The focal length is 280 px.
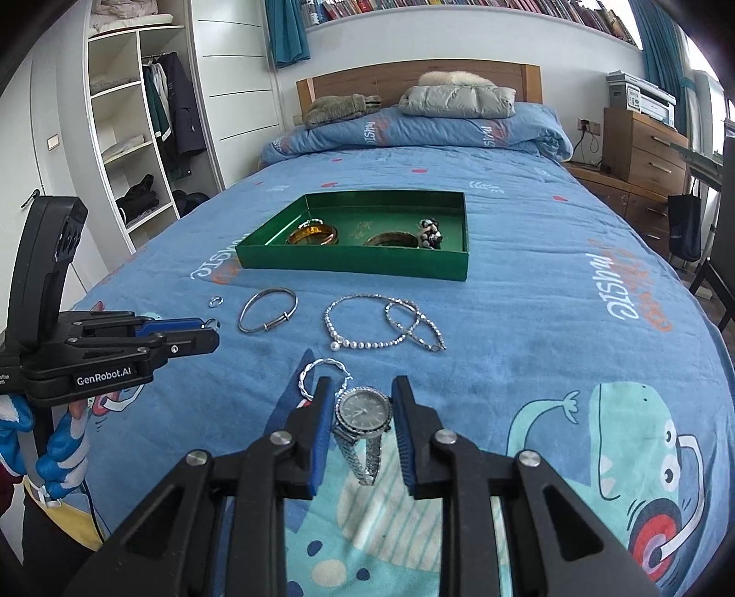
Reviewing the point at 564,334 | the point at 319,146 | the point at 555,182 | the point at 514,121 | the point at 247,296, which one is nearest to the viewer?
the point at 564,334

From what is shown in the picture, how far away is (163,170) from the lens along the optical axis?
1.056 m

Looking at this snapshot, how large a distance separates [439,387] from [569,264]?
0.840 feet

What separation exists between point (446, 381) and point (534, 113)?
1.442 metres

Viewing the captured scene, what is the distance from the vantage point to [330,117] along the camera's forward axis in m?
1.183

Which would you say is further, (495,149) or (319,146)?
(319,146)

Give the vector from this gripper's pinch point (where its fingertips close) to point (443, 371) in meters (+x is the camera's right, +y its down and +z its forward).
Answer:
(0.059, 0.011, 0.076)

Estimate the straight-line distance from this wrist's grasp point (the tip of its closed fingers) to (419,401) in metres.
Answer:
0.076

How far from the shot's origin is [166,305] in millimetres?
344

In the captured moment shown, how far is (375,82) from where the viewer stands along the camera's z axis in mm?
1332

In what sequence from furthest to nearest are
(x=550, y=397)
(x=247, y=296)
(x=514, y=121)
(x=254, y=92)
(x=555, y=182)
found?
(x=254, y=92) > (x=514, y=121) > (x=555, y=182) > (x=247, y=296) > (x=550, y=397)

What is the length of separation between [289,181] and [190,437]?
2.653 ft

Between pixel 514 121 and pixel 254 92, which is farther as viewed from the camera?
pixel 254 92

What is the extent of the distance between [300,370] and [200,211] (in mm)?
830

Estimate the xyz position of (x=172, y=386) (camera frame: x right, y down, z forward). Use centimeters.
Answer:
(-19.3, 7.8, 23.0)

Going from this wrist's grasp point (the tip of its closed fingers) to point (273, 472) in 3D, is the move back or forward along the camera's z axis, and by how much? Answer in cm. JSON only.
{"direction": "back", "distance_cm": 6.7}

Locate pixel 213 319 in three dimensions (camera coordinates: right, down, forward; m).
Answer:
(-0.175, 0.012, 0.298)

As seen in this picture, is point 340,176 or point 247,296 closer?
point 247,296

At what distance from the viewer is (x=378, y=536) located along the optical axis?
0.124 m

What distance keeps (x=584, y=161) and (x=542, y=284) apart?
1.744 meters

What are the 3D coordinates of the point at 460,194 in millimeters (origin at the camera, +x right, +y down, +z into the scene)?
(163, -193, 429)

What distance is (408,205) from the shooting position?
1.533ft

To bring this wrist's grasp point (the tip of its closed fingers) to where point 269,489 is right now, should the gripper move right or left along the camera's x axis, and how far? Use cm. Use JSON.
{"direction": "left", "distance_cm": 2.4}

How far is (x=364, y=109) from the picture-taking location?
1164 millimetres

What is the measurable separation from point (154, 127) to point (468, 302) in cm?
165.3

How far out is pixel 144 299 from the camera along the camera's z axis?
37.9cm

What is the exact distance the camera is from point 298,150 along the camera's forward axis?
1282mm
